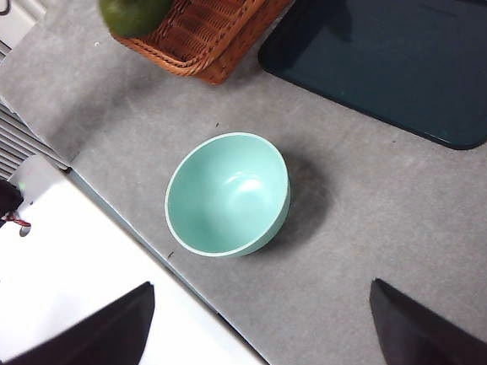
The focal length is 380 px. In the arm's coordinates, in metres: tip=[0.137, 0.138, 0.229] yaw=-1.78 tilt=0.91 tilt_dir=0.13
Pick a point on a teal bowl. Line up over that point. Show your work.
Teal bowl: pixel (228, 195)
Going straight down, the gripper lands at: (366, 352)
Gap right in the picture: about -0.120 m
Gap up in the picture: about 0.153 m
Picture right, in the arm's axes = (cos(yaw), sin(yaw)) = (cos(-1.78), sin(-1.78)) = (-0.208, -0.978)
Picture up, in the arm's axes = (-sin(yaw), cos(yaw)) = (0.978, -0.208)
Move = gap right * picture right + gap up * picture up = -0.120 * (-0.208, -0.978) + 0.153 * (0.978, -0.208) = (0.175, 0.086) m
Target = tip + move = (0.137, 0.138) + (0.175, 0.086) = (0.312, 0.224) m
Length of the move = sqrt(0.175^2 + 0.086^2) = 0.195 m
Lined up to begin with (within 0.02 m)? 0.195 >= 0.02, so no
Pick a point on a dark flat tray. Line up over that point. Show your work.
Dark flat tray: pixel (408, 63)
Going straight down, the gripper lands at: (366, 352)
Gap right in the picture: about 0.072 m
Gap up in the picture: about 0.264 m
Picture right, in the arm's axes = (cos(yaw), sin(yaw)) = (cos(-1.78), sin(-1.78)) = (-0.208, -0.978)
Picture up, in the arm's axes = (-sin(yaw), cos(yaw)) = (0.978, -0.208)
Move = gap right * picture right + gap up * picture up = 0.072 * (-0.208, -0.978) + 0.264 * (0.978, -0.208) = (0.243, -0.125) m
Target = tip + move = (0.137, 0.138) + (0.243, -0.125) = (0.380, 0.013) m
Length of the move = sqrt(0.243^2 + (-0.125)^2) = 0.273 m
Lined up to begin with (within 0.02 m)? 0.273 >= 0.02, so no
